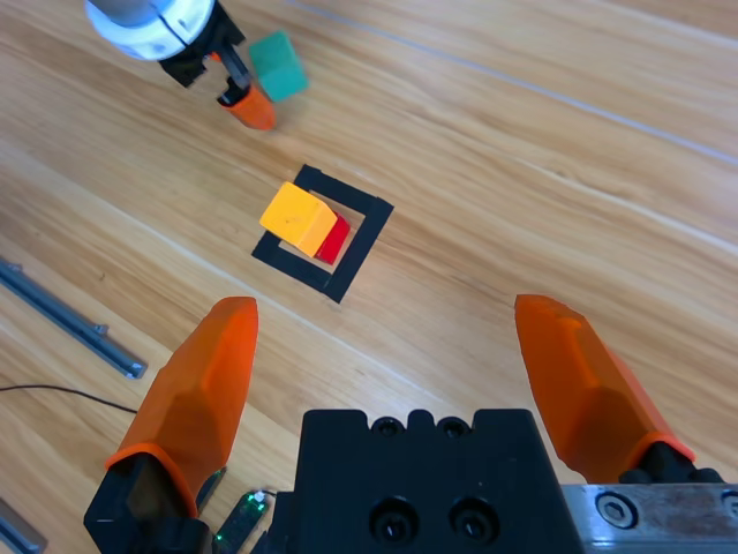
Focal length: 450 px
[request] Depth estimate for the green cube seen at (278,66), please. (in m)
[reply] Depth: 0.419m.
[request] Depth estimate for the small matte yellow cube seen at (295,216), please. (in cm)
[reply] The small matte yellow cube seen at (295,216) sits about 34.6cm away.
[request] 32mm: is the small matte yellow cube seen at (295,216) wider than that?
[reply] Yes.
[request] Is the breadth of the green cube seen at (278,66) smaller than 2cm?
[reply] No.
